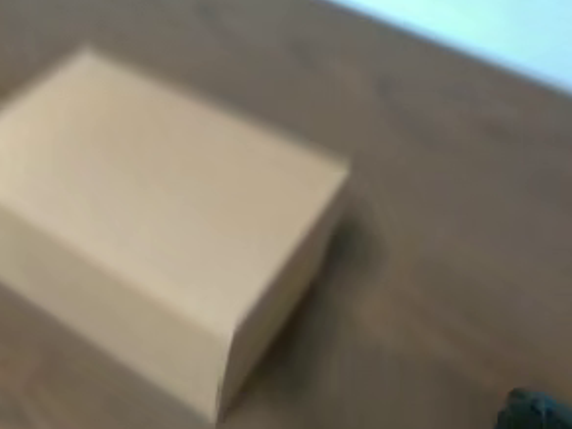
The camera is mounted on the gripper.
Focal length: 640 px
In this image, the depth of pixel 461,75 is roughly 62.3 cm.
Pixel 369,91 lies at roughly 58.9 cm from the camera.
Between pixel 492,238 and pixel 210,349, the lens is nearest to pixel 210,349.
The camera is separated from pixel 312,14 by 66.5 cm.
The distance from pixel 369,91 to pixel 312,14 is 13.0 cm.
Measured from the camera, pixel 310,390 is 38.4 cm away.
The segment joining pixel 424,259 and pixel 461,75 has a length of 23.4 cm.
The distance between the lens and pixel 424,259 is 46.6 cm.
